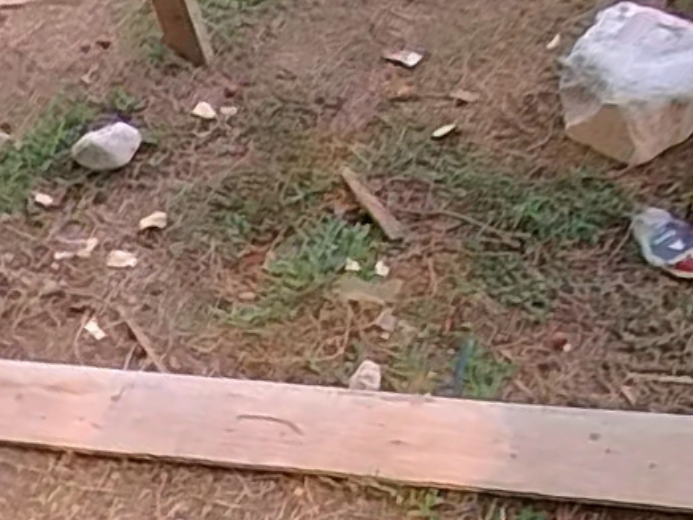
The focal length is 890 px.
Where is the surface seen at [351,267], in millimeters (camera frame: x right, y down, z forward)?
(5, 8, 980)

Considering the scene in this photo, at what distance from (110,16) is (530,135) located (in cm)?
74.8

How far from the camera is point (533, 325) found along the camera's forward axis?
35.23 inches

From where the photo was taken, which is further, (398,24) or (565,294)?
(398,24)

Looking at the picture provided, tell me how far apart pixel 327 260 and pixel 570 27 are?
0.54 metres

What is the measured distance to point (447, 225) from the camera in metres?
1.01

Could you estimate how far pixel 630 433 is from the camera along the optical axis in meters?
0.78

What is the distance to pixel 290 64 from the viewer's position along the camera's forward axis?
1.27m

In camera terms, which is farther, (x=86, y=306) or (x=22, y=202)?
(x=22, y=202)

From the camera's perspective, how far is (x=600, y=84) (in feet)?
3.53

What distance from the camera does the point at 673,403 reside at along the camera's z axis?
0.82 metres

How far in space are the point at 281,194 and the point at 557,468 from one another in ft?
1.61

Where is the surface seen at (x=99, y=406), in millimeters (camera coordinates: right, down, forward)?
(-235, 139, 847)

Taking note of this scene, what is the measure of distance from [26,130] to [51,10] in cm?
33.8

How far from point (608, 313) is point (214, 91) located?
64.0cm

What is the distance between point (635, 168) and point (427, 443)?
47.0 cm

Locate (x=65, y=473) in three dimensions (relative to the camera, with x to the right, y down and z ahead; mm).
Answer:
(-257, 195, 815)

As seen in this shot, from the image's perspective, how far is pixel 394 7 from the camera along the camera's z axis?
1382 millimetres

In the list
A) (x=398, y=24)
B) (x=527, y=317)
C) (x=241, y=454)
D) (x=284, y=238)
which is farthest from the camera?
(x=398, y=24)

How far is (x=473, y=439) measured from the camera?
0.79m

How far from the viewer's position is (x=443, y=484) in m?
0.77

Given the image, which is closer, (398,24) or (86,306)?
(86,306)

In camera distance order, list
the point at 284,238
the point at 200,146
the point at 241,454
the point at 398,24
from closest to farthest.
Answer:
the point at 241,454, the point at 284,238, the point at 200,146, the point at 398,24
